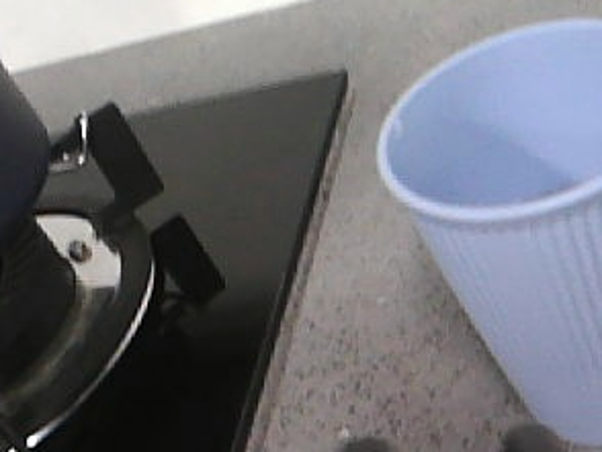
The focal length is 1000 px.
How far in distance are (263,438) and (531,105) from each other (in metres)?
0.15

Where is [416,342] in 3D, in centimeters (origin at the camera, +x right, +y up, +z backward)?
(4.1, -4.2, -35.9)

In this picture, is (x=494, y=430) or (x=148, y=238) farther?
(x=148, y=238)

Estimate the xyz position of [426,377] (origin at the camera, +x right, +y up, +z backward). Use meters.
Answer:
(0.043, -0.053, -0.344)

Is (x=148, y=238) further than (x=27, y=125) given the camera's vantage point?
Yes

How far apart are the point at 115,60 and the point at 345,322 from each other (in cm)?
32.9

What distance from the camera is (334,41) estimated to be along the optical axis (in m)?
0.56

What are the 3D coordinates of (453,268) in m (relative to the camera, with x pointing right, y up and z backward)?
(0.039, -0.011, -0.256)

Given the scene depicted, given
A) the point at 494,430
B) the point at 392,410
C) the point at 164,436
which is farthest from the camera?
the point at 164,436

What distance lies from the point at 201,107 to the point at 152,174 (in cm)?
8.4

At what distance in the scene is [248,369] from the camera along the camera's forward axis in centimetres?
37.9

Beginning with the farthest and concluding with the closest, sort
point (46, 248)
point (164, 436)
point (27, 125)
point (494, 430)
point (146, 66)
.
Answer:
1. point (146, 66)
2. point (46, 248)
3. point (27, 125)
4. point (164, 436)
5. point (494, 430)

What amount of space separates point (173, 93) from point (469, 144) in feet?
1.06

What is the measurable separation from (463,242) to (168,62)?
40.9 centimetres

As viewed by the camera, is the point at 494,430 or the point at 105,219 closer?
the point at 494,430

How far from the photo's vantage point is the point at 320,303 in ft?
1.31

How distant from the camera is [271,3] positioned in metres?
0.62

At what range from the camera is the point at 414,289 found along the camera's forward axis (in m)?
0.38

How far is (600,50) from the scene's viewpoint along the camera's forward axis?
0.27 meters

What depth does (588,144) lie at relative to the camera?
0.949 ft

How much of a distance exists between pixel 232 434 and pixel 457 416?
81mm

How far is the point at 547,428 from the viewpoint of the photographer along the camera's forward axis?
30.2 cm

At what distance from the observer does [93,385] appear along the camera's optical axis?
39.4 cm
